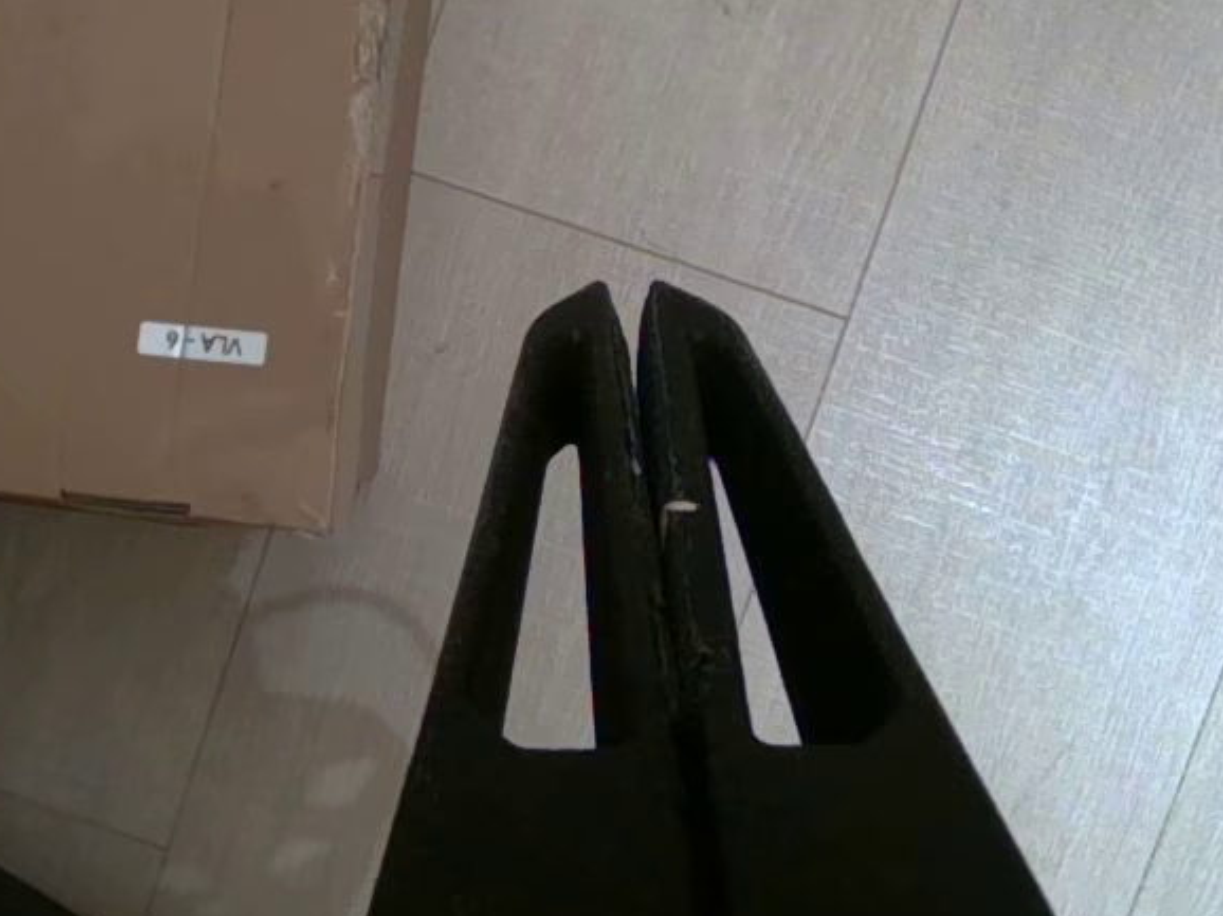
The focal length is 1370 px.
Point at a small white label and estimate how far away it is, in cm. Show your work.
Location: (168, 341)
Opposite edges: (138, 337), (264, 349)
Apparent size = √((264 - 138)² + (349 - 337)²) = 127 px
Physical size ≈ 4.2 cm
Depth = focal length × physical size / apparent size = 1370 × 4.2 / 127 = 45.3 cm
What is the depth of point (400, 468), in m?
0.637
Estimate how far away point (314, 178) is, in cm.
45.6
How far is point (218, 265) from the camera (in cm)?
45.5
